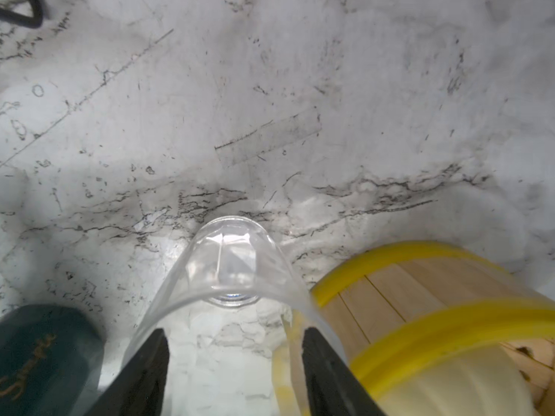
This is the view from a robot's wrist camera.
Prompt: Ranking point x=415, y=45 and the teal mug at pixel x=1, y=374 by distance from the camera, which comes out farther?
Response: Point x=415, y=45.

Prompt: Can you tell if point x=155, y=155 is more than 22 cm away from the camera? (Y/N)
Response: N.

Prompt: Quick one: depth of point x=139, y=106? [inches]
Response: 4.7 in.

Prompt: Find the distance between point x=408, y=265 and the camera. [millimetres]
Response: 151 mm.

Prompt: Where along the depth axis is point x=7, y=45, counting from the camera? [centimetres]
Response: 9.9 cm.

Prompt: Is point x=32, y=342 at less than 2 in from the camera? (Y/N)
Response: N.

